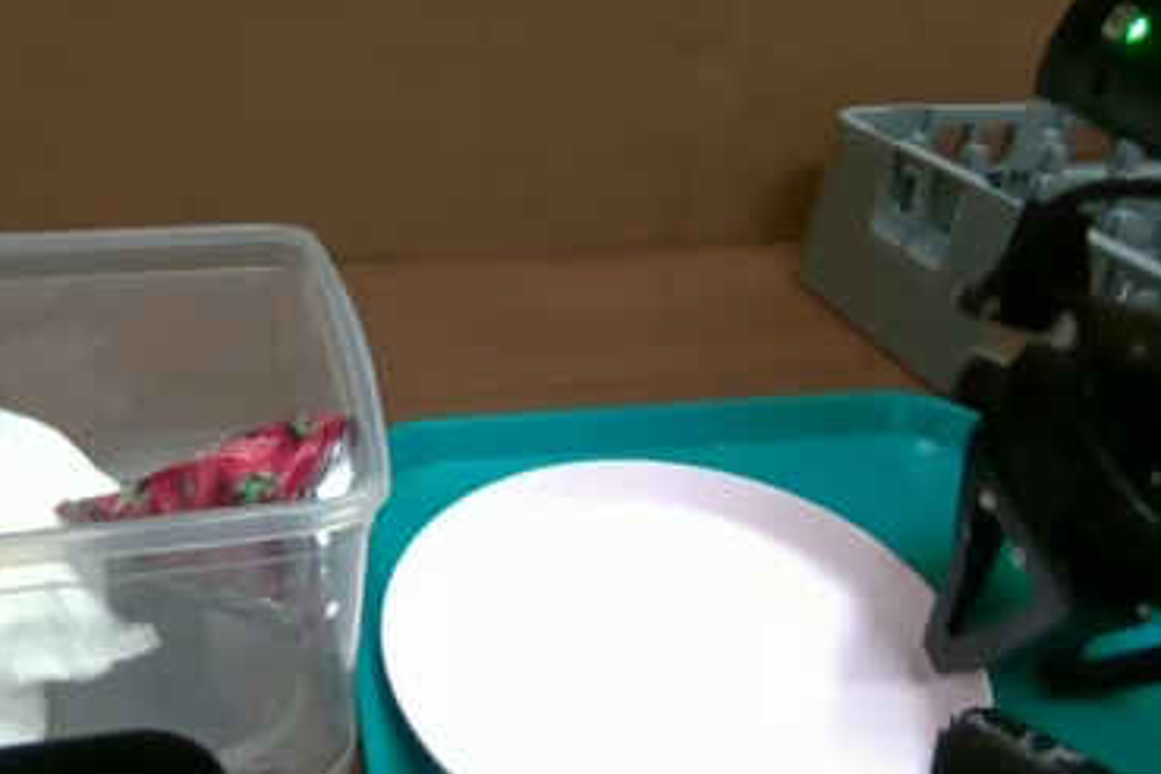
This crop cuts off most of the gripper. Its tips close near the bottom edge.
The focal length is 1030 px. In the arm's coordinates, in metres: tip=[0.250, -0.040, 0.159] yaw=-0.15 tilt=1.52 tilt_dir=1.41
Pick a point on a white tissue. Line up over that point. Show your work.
White tissue: at (17, 630)
Where the gripper would land: below the picture
Offset right in the picture ≈ -0.095 m
Offset up in the picture ≈ 0.114 m
Picture right, in the arm's axes = (cos(yaw), sin(yaw)) = (cos(-0.15), sin(-0.15)) = (0.989, -0.149)
Picture up, in the arm's axes = (-sin(yaw), cos(yaw)) = (0.149, 0.989)
Move = offset right * picture right + offset up * picture up = -0.095 * (0.989, -0.149) + 0.114 * (0.149, 0.989) = (-0.077, 0.127) m
Goal = tip + move = (0.250, -0.040) + (-0.077, 0.127) = (0.173, 0.087) m
Distance to move = sqrt((-0.077)^2 + 0.127^2) = 0.149 m
Lined up already (within 0.02 m)? 0.149 >= 0.02, so no
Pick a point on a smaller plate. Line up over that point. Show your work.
Smaller plate: at (674, 696)
Where the gripper would land: below the picture
Offset right in the picture ≈ 0.081 m
Offset up in the picture ≈ 0.166 m
Picture right, in the arm's axes = (cos(yaw), sin(yaw)) = (cos(-0.15), sin(-0.15)) = (0.989, -0.149)
Picture up, in the arm's axes = (-sin(yaw), cos(yaw)) = (0.149, 0.989)
Move = offset right * picture right + offset up * picture up = 0.081 * (0.989, -0.149) + 0.166 * (0.149, 0.989) = (0.105, 0.152) m
Goal = tip + move = (0.250, -0.040) + (0.105, 0.152) = (0.355, 0.112) m
Distance to move = sqrt(0.105^2 + 0.152^2) = 0.185 m
Lined up already (within 0.02 m)? 0.185 >= 0.02, so no
